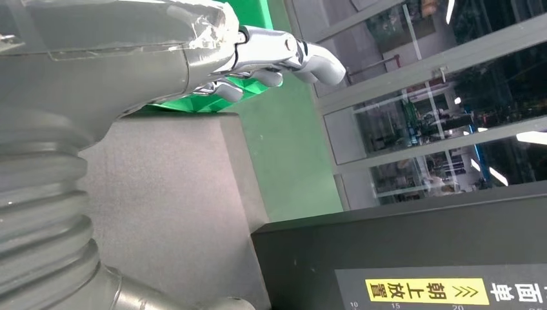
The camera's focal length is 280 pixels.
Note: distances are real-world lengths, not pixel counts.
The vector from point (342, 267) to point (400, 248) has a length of 6 cm.
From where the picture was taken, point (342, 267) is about 26 cm away.
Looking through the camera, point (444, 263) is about 22 cm away.
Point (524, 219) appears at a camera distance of 19 cm.
